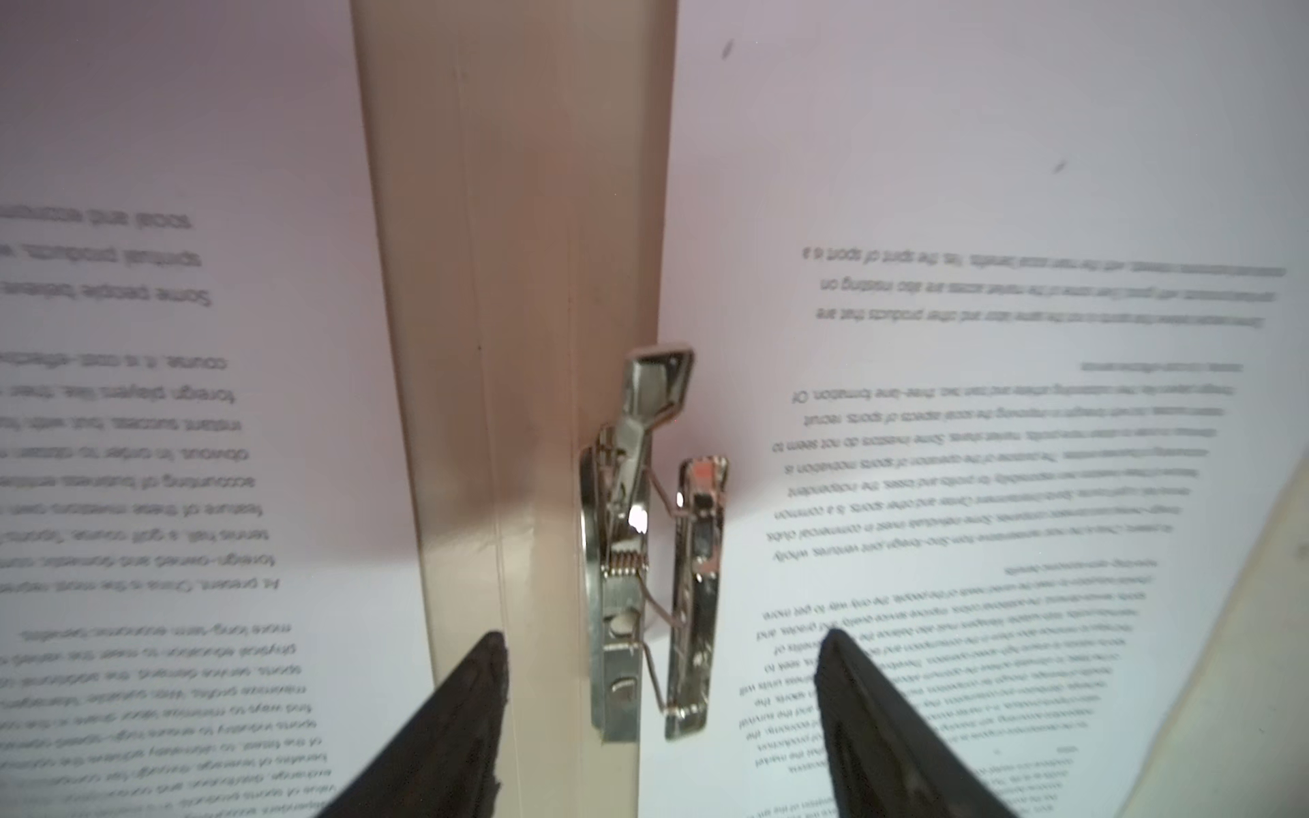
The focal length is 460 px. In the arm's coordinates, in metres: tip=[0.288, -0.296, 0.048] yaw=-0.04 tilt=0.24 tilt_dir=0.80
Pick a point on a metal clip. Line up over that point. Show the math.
Metal clip: pixel (615, 478)
Spot straight below the gripper: (634, 580)
Offset right in the image ≈ -0.004 m
Offset up in the image ≈ 0.028 m
Image right, in the arm's axes = (cos(yaw), sin(yaw)) = (cos(-0.04), sin(-0.04)) = (0.999, -0.040)
Image up, in the arm's axes = (-sin(yaw), cos(yaw)) = (0.040, 0.999)
Move = offset right · image right + offset up · image up = -0.004 · (0.999, -0.040) + 0.028 · (0.040, 0.999) = (-0.003, 0.028) m
Goal = tip + move = (0.288, -0.296) + (-0.003, 0.028) = (0.285, -0.268) m
Distance to move = √((-0.003)² + 0.028²) = 0.028 m
Lined up to begin with (within 0.02 m)? 0.028 ≥ 0.02, so no
